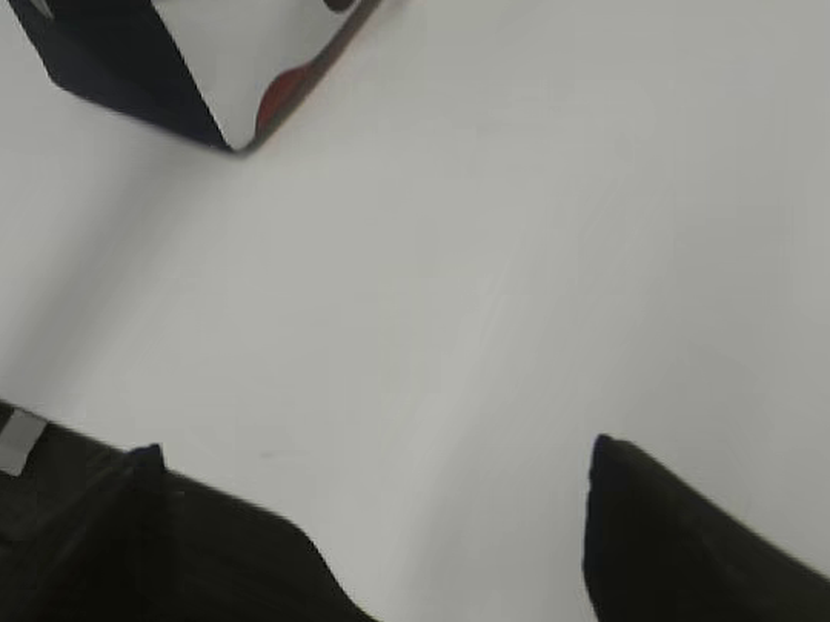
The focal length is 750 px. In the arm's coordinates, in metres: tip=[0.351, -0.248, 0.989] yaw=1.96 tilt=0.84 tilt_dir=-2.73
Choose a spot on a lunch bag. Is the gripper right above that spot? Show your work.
Lunch bag: pixel (197, 69)
Where the gripper would land: (385, 604)
Error right in the image: about -0.088 m
Error up in the image: about 0.252 m
Image right, in the arm's axes = (cos(yaw), sin(yaw)) = (cos(1.96), sin(1.96)) = (-0.379, 0.925)
Image up, in the arm's axes = (-sin(yaw), cos(yaw)) = (-0.925, -0.379)
Move = error right * image right + error up * image up = -0.088 * (-0.379, 0.925) + 0.252 * (-0.925, -0.379) = (-0.200, -0.177) m
Goal = tip + move = (0.351, -0.248) + (-0.200, -0.177) = (0.151, -0.425) m
Distance to move = sqrt((-0.200)^2 + (-0.177)^2) = 0.267 m
Lined up (within 0.02 m)? 0.267 >= 0.02, so no
